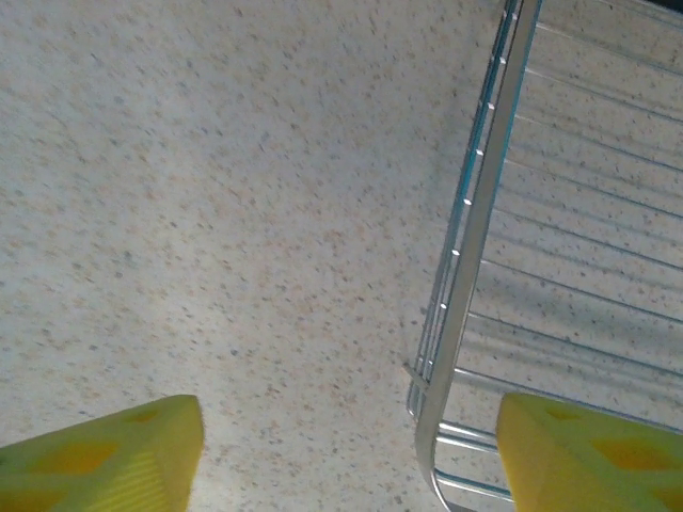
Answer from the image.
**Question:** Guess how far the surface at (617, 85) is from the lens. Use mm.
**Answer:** roughly 282 mm

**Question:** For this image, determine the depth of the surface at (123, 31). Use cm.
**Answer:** roughly 24.6 cm

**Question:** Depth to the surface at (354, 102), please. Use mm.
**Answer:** roughly 258 mm

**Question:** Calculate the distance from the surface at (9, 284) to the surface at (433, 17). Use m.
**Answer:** roughly 0.298 m

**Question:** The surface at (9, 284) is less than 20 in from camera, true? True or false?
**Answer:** true

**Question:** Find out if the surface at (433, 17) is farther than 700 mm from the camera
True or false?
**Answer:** false

